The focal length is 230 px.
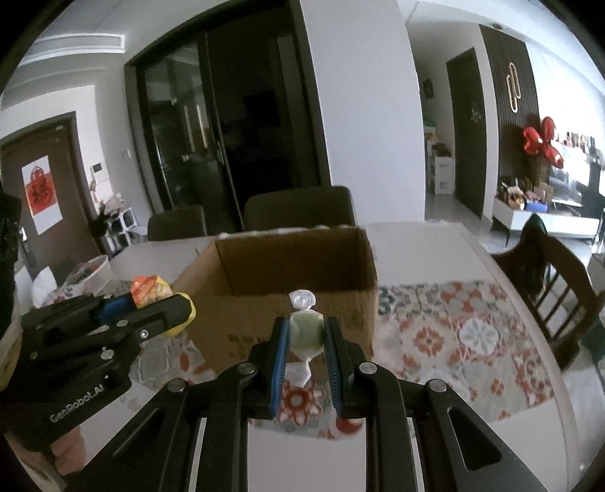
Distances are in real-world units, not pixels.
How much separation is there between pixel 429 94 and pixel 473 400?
436.3 cm

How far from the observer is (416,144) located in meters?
1.139

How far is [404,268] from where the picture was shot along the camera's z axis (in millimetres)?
461

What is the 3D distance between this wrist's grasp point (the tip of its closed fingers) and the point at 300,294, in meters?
0.018

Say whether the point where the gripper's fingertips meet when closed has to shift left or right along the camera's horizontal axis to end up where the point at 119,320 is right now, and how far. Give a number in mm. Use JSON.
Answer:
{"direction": "left", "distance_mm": 92}

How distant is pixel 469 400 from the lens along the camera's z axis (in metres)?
0.197

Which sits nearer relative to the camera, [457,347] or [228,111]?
[457,347]

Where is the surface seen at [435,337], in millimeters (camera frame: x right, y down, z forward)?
(194, 116, 300)

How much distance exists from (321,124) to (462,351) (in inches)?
51.23

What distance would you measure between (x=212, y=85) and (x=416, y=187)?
5.092 feet

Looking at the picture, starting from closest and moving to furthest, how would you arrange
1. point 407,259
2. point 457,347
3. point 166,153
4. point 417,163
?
point 457,347
point 407,259
point 417,163
point 166,153

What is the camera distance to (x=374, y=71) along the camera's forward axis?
951 mm

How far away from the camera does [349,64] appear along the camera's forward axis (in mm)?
954

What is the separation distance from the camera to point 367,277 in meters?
0.263

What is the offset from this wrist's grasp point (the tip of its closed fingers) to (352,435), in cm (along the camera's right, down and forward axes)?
(5.2, 16.0, 7.6)

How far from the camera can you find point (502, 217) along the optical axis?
5.415 ft

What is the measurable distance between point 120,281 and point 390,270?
84.3 cm

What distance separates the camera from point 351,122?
114.6 cm

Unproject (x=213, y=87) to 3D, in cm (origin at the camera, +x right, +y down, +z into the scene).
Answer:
(-65.5, -122.6, 121.8)

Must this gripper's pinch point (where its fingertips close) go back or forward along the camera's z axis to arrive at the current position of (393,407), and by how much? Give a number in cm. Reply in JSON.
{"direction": "back", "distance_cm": 7.4}

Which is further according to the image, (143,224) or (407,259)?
(143,224)

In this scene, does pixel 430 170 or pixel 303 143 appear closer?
pixel 303 143

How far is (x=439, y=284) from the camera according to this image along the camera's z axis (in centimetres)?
39.8

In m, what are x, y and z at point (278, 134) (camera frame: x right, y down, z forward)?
(-0.192, -0.862, 1.420)

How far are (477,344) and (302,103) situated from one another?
4.946ft

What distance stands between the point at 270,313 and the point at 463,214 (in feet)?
9.859

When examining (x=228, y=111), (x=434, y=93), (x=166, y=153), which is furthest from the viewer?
(x=434, y=93)
